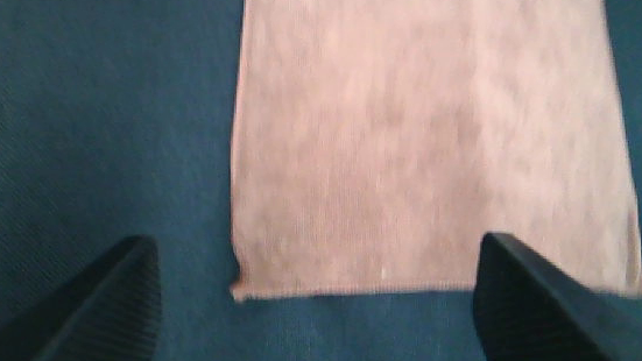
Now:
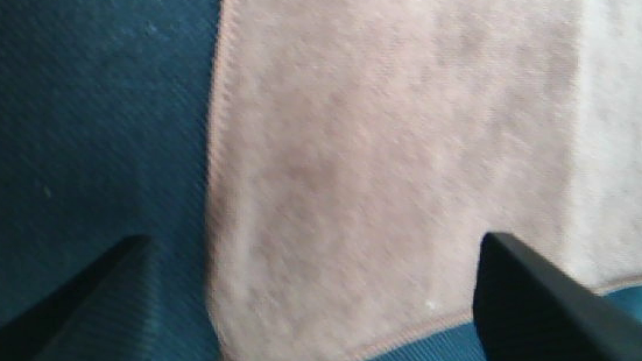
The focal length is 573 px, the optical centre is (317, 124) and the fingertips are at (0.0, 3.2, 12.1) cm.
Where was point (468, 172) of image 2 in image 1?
[403, 193]
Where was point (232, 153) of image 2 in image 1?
[243, 166]
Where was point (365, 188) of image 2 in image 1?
[327, 196]
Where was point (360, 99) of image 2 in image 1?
[319, 147]
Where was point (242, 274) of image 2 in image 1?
[251, 229]
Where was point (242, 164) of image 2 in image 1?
[249, 174]
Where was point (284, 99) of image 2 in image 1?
[272, 142]
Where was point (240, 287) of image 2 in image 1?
[250, 235]
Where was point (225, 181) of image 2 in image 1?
[240, 180]
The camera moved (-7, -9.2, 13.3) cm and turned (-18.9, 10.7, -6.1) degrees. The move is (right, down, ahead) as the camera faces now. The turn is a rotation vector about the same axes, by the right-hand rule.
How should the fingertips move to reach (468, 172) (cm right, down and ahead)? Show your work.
In image 1: (403, 193)
Lens distortion: small
Corrected for the turn = (403, 193) rotated by (18.9, -10.7, 6.1) degrees = (297, 5)
Parallax in x = 297 − 468 = -171 px
Pixels from centre = 297 − 317 = -20 px
Depth = (focal length × move right − pixels from centre × move ahead) ÷ parallax = (573 × (-7) − (-20) × 13.3) ÷ (-171) = (-4011 − (-266)) ÷ (-171) = -3745 ÷ (-171) = 21.9 cm
Right of the camera = (x − centre x) × depth ÷ focal length = (468 − 317) × 21.9 ÷ 573 = 5.8 cm
Down from the camera = (y − centre y) × depth ÷ focal length = (172 − 124) × 21.9 ÷ 573 = 1.8 cm
Offset = (right, down, depth) − fingertips = (5.8, 1.8, 21.9) − (0.0, 3.2, 12.1) = (5.8, -1.4, 9.8) cm
Between the fingers? no
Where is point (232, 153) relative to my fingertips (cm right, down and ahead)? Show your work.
In image 1: (243, 166)
Lens distortion: small
Corrected for the turn = (243, 166) rotated by (18.9, -10.7, 6.1) degrees = (131, -44)
Parallax in y = -44 − 153 = -197 px
Pixels from centre = -44 − 124 = -168 px
Depth = (focal length × move down − pixels from centre × move ahead) ÷ parallax = (573 × (-9.2) − (-168) × 13.3) ÷ (-197) = (-5271.6 − (-2234.4)) ÷ (-197) = -3037.2 ÷ (-197) = 15.4 cm
Right of the camera = (x − centre x) × depth ÷ focal length = (232 − 317) × 15.4 ÷ 573 = -2.3 cm
Down from the camera = (y − centre y) × depth ÷ focal length = (153 − 124) × 15.4 ÷ 573 = 0.8 cm
Offset = (right, down, depth) − fingertips = (-2.3, 0.8, 15.4) − (0.0, 3.2, 12.1) = (-2.3, -2.4, 3.3) cm
Between the fingers? no
